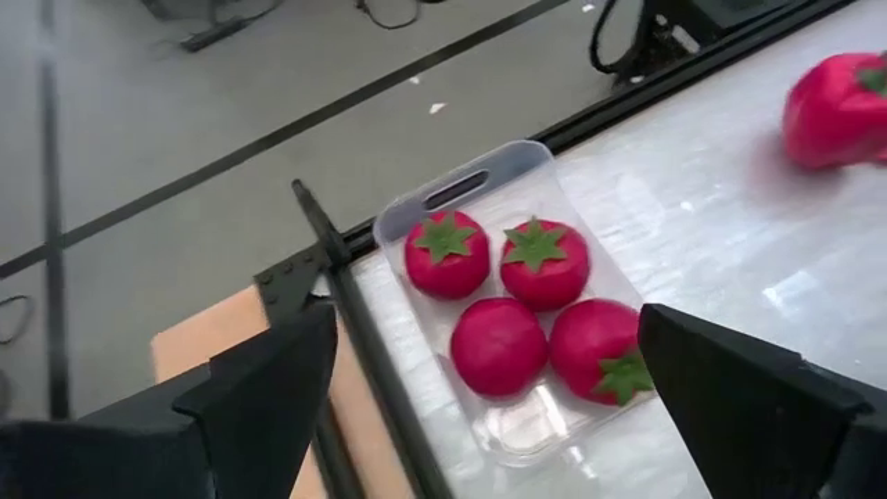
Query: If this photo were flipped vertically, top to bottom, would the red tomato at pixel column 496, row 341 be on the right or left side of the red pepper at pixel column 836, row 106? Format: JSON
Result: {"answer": "left"}
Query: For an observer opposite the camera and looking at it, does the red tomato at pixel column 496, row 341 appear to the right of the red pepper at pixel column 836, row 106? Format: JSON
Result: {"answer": "yes"}
